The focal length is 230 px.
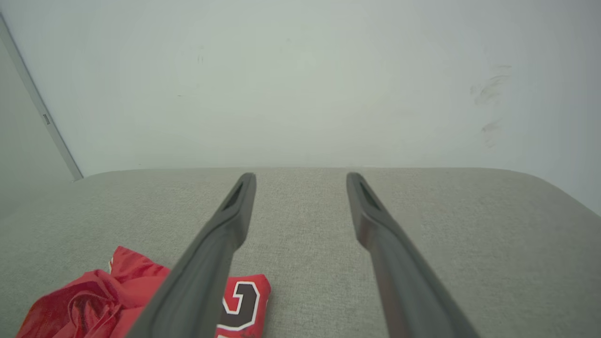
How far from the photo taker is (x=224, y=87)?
2.187ft

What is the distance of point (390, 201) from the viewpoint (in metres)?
0.345

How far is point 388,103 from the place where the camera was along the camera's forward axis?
0.595 metres

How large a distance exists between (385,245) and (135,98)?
0.916m

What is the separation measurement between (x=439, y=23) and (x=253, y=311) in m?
0.645

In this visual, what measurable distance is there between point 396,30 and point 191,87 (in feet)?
1.901

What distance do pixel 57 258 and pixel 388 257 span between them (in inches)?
17.88

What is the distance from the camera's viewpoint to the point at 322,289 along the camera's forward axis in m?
0.228

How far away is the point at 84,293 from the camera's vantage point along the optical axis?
19.9 centimetres

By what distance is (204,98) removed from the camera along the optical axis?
2.277 feet

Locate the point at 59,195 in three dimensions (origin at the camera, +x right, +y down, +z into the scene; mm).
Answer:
(-565, 72, 519)

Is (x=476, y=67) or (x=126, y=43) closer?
(x=476, y=67)

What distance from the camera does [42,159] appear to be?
845 millimetres

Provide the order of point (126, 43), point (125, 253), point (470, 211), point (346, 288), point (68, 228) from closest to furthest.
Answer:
point (346, 288) → point (125, 253) → point (470, 211) → point (68, 228) → point (126, 43)

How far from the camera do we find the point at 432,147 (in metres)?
0.615

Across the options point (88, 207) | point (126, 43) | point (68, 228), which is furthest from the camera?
point (126, 43)

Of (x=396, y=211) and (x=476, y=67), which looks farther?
(x=476, y=67)

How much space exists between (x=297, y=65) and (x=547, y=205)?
56.5 centimetres

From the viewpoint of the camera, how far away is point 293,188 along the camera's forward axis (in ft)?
1.351

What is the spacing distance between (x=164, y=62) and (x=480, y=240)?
0.841 m

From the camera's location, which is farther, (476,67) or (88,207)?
(476,67)

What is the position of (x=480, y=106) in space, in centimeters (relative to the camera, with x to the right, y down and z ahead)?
(44.5, -14.4, 55.0)

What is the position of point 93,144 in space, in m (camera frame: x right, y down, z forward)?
(-0.807, -0.081, 0.879)
